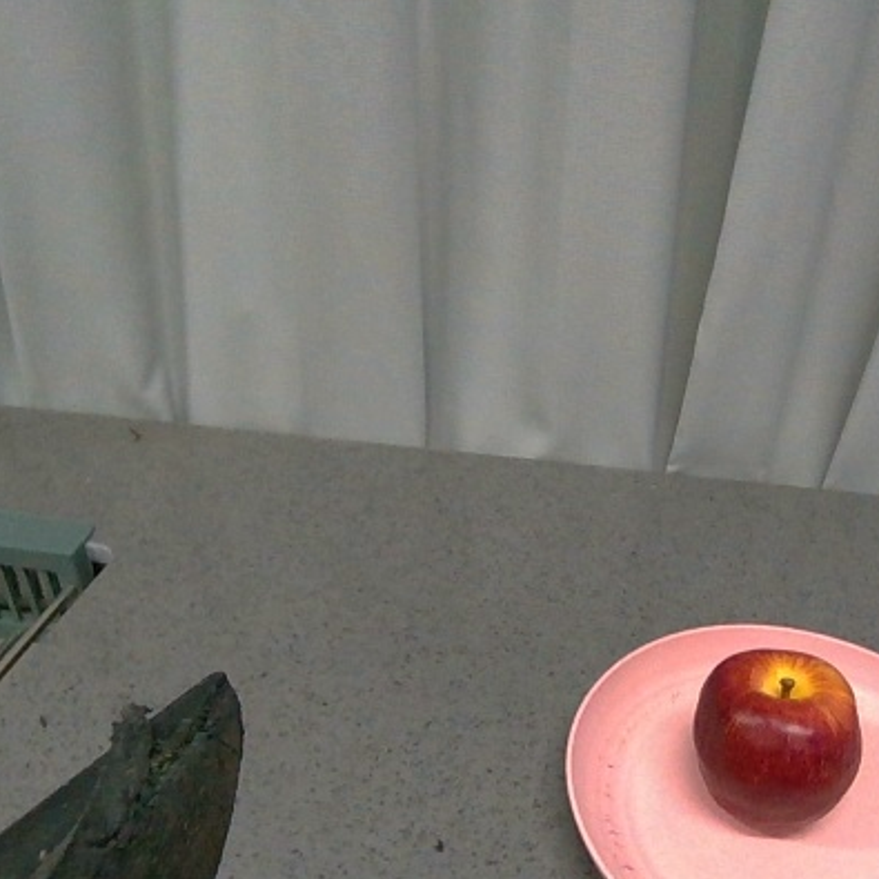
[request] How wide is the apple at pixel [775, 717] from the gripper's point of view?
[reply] 0.073 m
